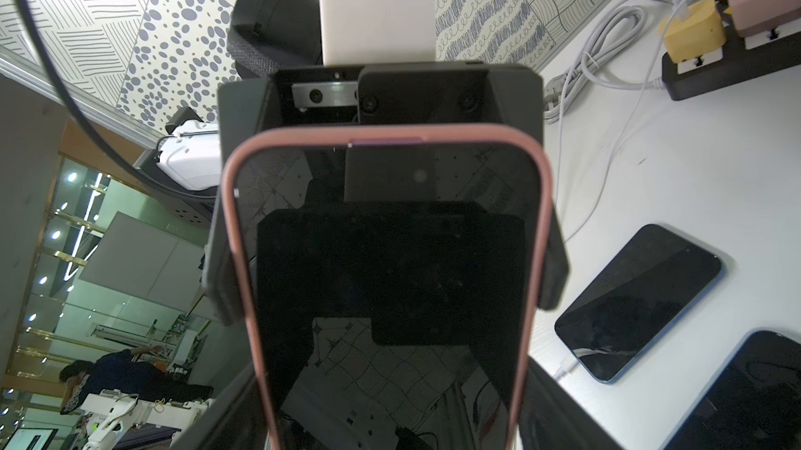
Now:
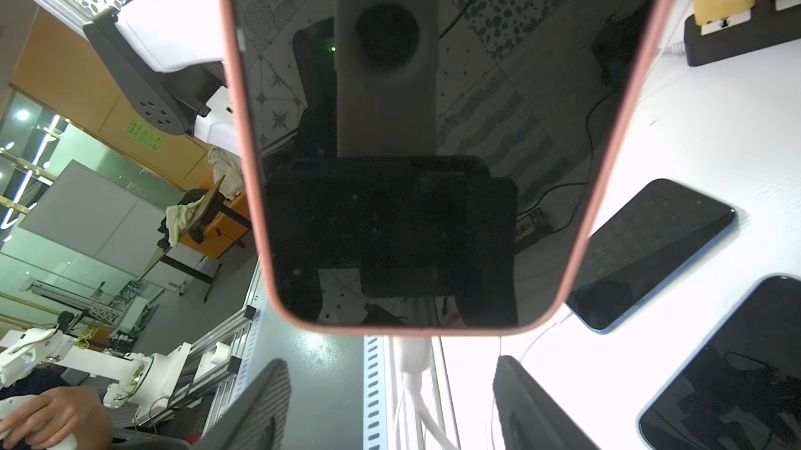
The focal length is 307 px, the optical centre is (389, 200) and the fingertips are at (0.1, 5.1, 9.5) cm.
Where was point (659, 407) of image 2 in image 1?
out of view
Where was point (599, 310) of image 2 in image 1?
[603, 360]
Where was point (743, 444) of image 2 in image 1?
out of view
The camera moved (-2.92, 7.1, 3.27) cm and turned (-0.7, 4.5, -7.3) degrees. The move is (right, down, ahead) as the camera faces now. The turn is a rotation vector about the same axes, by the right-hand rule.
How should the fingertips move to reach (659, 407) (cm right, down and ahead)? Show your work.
Match in image 1: out of view, so can't triangulate
Depth by eye ~ 22.2 cm
Right of the camera ~ 19.6 cm
Down from the camera ~ 14.0 cm
Offset = (right, down, depth) - fingertips = (19.6, 14.0, 22.2) - (0.1, 5.1, 9.5) = (19.5, 8.9, 12.7) cm
Between the fingers? no
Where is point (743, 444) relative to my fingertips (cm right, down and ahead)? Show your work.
Match in image 1: out of view, so can't triangulate
Depth by eye ~ 19.0 cm
Right of the camera ~ 22.0 cm
Down from the camera ~ 14.1 cm
Offset = (right, down, depth) - fingertips = (22.0, 14.1, 19.0) - (0.1, 5.1, 9.5) = (21.9, 9.0, 9.5) cm
Between the fingers? no
